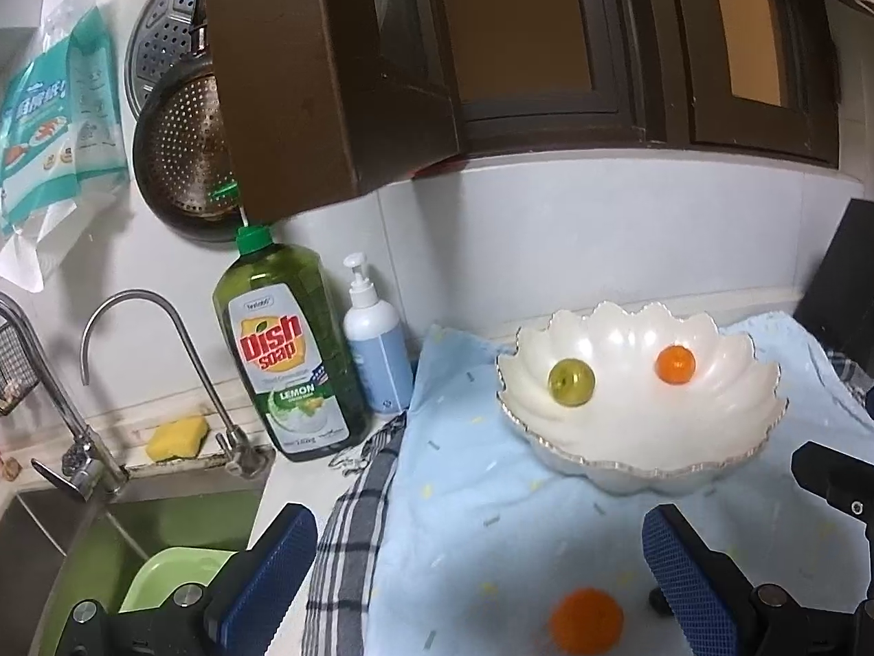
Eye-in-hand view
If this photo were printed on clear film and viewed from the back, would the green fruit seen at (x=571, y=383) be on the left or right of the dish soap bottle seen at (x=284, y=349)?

Left.

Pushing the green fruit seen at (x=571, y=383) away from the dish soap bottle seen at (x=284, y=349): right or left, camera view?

Right.

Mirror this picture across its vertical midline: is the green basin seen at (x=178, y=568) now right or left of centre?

Right.

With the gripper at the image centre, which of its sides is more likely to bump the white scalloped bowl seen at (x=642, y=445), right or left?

Right.

